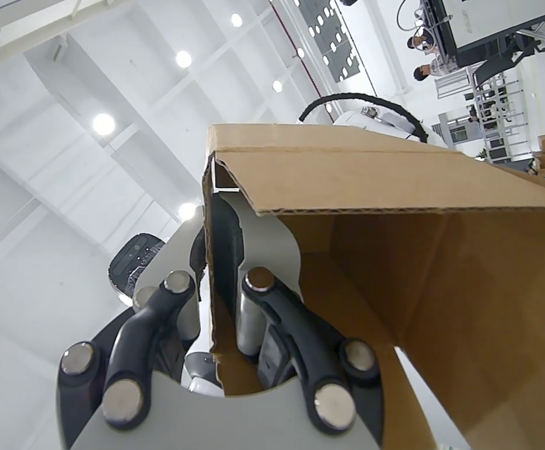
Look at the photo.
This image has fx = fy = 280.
Please compute the straight-line distance between pixel (155, 111) and pixel (206, 2). Use m. Return JSON.
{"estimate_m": 3.1}
I need to know: is pixel (530, 7) nearer the camera than pixel (51, 85) is? Return JSON.
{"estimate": true}
the depth at pixel (44, 276) in m? Return JSON.
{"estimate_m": 3.0}
What is the distance between the camera and pixel (277, 45) in m? Return JSON.
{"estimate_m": 6.9}
which of pixel (155, 111) and pixel (205, 62) does the camera see from farther away
Return JSON.
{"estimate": "pixel (205, 62)"}
Estimate how far pixel (277, 45) lies from pixel (205, 62) in the physical scene. Use m. Return JSON.
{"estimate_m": 2.8}
What's the camera depth reading for pixel (206, 2) in m? Return JSON.
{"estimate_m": 5.4}
